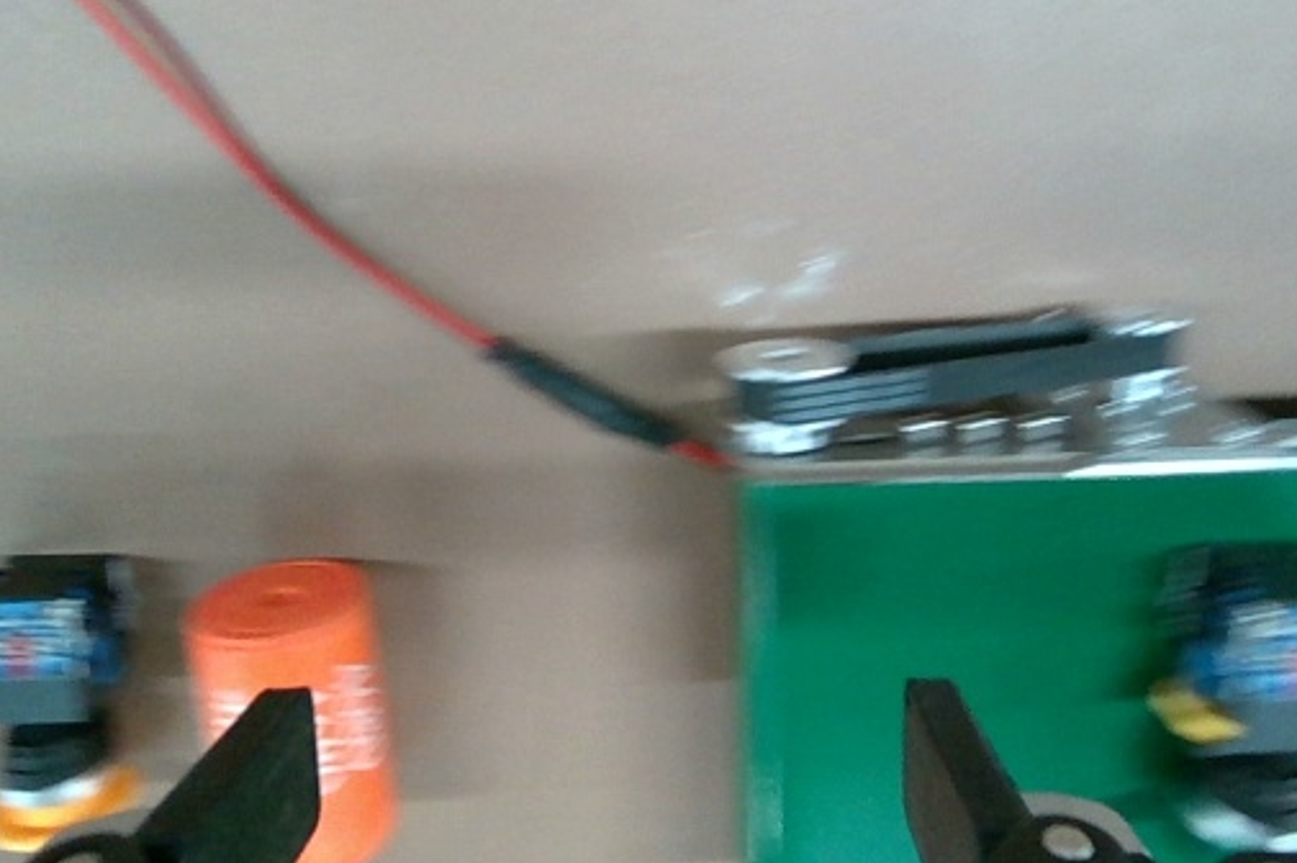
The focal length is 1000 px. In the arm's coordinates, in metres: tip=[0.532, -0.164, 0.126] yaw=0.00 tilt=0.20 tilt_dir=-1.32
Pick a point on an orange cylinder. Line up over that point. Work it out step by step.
Orange cylinder: at (286, 625)
Going straight down, the gripper lands at: (619, 418)
Offset right in the picture ≈ -0.091 m
Offset up in the picture ≈ -0.044 m
Picture right, in the arm's axes = (cos(yaw), sin(yaw)) = (cos(0.00), sin(0.00)) = (1.000, 0.000)
Picture up, in the arm's axes = (-sin(yaw), cos(yaw)) = (0.000, 1.000)
Move = offset right × picture right + offset up × picture up = -0.091 × (1.000, 0.000) + (-0.044) × (0.000, 1.000) = (-0.091, -0.044) m
Target = tip + move = (0.532, -0.164) + (-0.091, -0.044) = (0.441, -0.208) m
Distance to move = √((-0.091)² + (-0.044)²) = 0.101 m
Already lined up (within 0.02 m)? 0.101 ≥ 0.02, so no
